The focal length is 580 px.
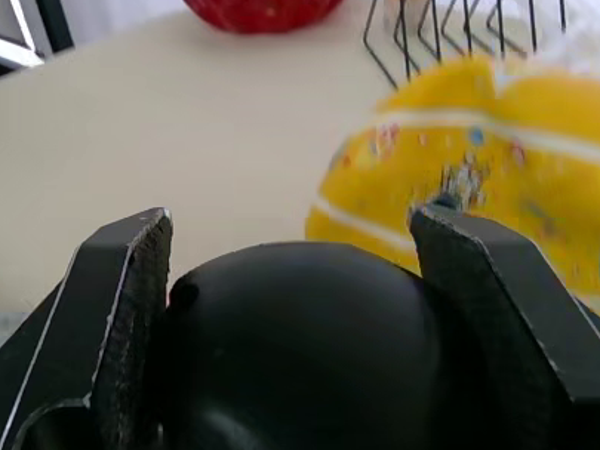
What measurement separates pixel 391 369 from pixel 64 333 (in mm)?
37

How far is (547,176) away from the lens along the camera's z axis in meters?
0.23

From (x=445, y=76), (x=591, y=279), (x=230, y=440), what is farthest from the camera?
(x=445, y=76)

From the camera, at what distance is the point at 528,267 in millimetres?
74

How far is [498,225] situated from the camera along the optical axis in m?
0.09

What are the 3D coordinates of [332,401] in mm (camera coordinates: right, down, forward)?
(3, 20, 66)

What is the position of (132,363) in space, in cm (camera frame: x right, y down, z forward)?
(-2.1, 1.7, 7.1)

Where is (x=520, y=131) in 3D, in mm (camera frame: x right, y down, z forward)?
(85, -37, 233)

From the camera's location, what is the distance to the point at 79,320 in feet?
0.21

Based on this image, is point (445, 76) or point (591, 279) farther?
point (445, 76)

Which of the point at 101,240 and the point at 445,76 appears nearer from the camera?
the point at 101,240

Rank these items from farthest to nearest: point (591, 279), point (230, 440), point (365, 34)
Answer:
point (365, 34)
point (591, 279)
point (230, 440)

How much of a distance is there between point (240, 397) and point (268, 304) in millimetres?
13

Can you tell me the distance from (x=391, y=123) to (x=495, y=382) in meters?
0.21

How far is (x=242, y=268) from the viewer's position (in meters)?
0.08

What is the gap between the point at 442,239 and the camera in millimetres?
88

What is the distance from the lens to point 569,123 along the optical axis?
0.736 ft

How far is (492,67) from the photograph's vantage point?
0.832 ft

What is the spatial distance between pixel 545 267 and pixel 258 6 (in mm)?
861

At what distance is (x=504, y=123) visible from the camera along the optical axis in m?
0.24

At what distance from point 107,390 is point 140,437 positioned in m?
0.01
